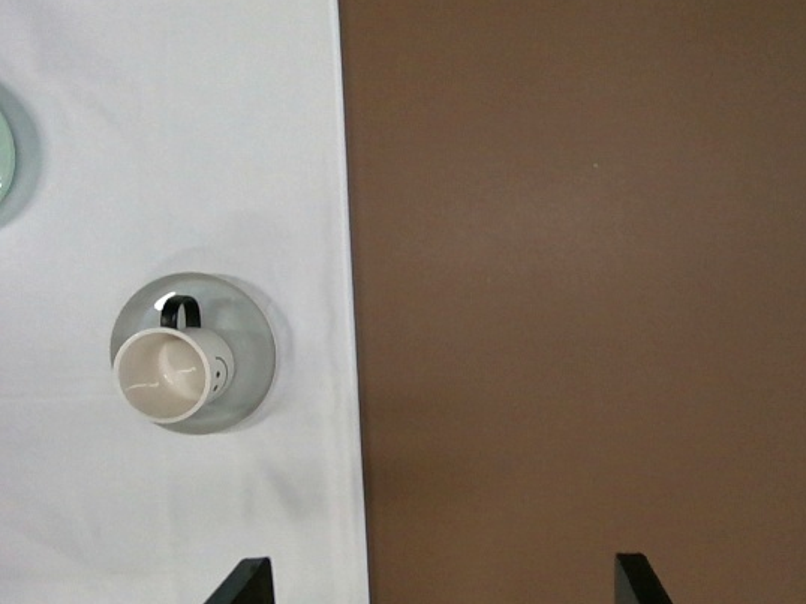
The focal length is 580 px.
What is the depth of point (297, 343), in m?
0.668
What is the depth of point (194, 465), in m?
0.678
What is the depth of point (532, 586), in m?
0.712
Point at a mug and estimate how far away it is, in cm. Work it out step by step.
Position in the image: (171, 370)
Edges: (134, 407), (210, 330)
Size in the image = √((210 - 134)² + (407 - 330)²) = 108 px
Physical size ≈ 11.5 cm
Depth = focal length · physical size / size in the image = 580 · 11.5 / 108 = 61.8 cm
